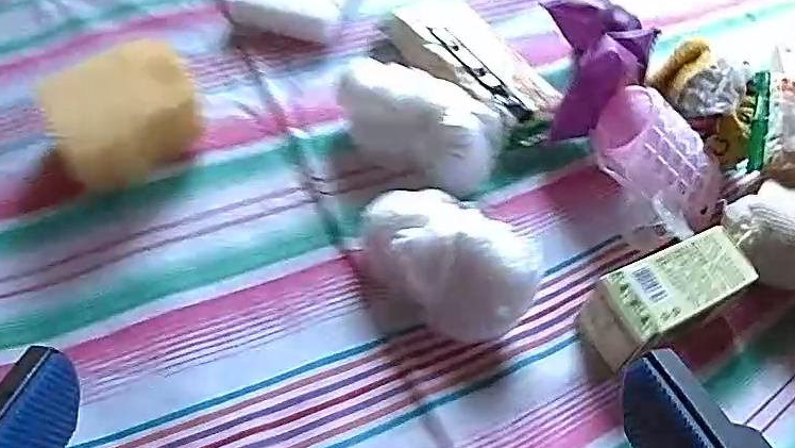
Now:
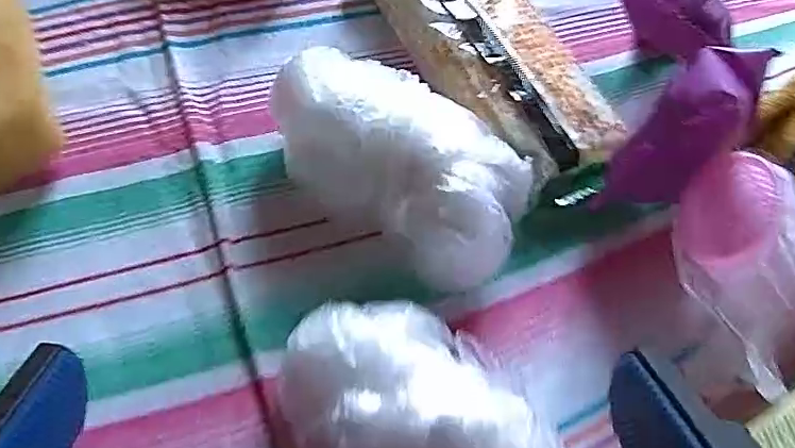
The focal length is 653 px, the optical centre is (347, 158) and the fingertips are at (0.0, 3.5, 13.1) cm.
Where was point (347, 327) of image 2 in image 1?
[399, 201]
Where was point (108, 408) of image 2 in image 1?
[253, 276]
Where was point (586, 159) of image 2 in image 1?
[537, 116]
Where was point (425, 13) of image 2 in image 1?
[425, 44]
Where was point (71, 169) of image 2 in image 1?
[209, 149]
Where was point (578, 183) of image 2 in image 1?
[534, 132]
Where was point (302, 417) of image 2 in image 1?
[377, 256]
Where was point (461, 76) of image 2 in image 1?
[452, 78]
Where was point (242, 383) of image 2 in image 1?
[338, 256]
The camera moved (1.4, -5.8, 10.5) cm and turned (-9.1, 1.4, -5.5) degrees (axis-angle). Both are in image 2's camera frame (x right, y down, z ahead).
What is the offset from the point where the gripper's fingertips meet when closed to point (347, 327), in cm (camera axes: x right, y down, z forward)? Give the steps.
In image 1: (399, 201)
Lens distortion: small
Corrected for the turn = (399, 201) rotated by (9.1, -1.4, 5.5) degrees = (384, 101)
Disparity in y = 101 - 327 = -226 px
Pixels from centre = 101 - 158 = -57 px
Depth = (focal length × move down - pixels from centre × move ahead) / disparity = (653 × (-5.8) - (-57) × 10.5) / (-226) = (-3787.4 - (-598.5)) / (-226) = -3188.9 / (-226) = 14.1 cm
Right of the camera = (x - centre x) × depth / focal length = (347 - 347) × 14.1 / 653 = 0.0 cm
Down from the camera = (y - centre y) × depth / focal length = (327 - 158) × 14.1 / 653 = 3.6 cm
Offset = (right, down, depth) - fingertips = (0.0, 3.6, 14.1) - (0.0, 3.5, 13.1) = (0.0, 0.1, 1.0) cm
Is that point where the fingertips would close? maybe
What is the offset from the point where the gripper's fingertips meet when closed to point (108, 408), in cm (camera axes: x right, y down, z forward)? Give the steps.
In image 1: (253, 276)
Lens distortion: too large to triangulate
Depth ≈ 14.2 cm
Right of the camera ≈ -5.8 cm
Down from the camera ≈ 6.0 cm
Offset = (right, down, depth) - fingertips = (-5.8, 6.0, 14.2) - (0.0, 3.5, 13.1) = (-5.8, 2.5, 1.1) cm
Is that point where the fingertips would close? no
